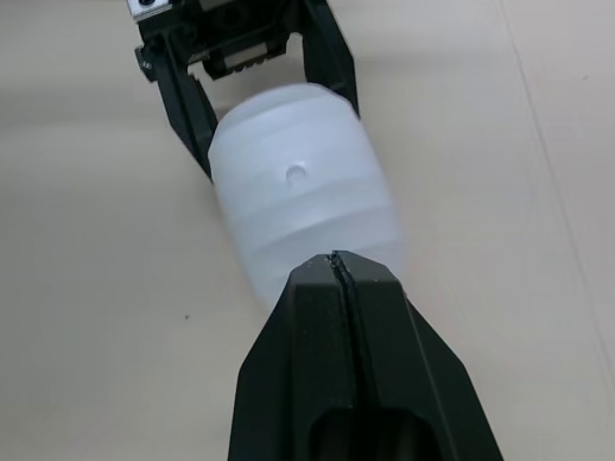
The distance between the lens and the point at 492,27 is 29 centimeters.
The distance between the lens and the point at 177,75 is 17 centimeters.
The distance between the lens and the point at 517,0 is 30 centimeters.
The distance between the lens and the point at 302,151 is 13 centimeters.
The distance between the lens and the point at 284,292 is 7 centimeters.
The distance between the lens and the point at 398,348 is 6 centimeters.
